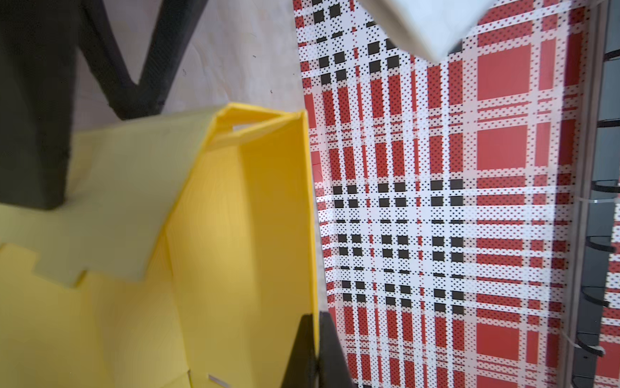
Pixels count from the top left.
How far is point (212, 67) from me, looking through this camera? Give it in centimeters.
Approx. 23.3 centimeters.
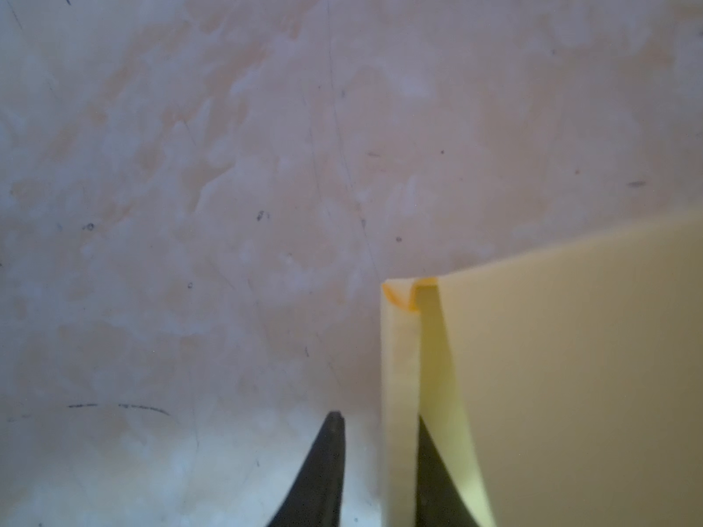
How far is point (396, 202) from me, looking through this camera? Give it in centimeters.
Approx. 11.8 centimeters.
